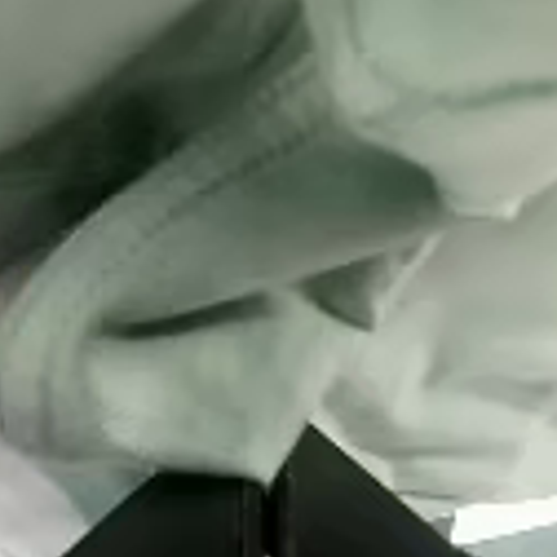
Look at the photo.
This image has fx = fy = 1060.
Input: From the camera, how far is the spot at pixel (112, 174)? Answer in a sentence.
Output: Seen from the camera, the spot at pixel (112, 174) lies at a depth of 17.0cm.
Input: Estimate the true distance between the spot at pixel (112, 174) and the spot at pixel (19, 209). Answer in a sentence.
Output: As the crow flies, the spot at pixel (112, 174) to the spot at pixel (19, 209) is 1.7cm.
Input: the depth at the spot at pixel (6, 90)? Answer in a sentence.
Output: The camera's distance to the spot at pixel (6, 90) comes out to 15.2cm.
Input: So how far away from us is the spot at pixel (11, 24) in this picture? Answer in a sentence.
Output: The spot at pixel (11, 24) lies at roughly 15.0cm from the camera.
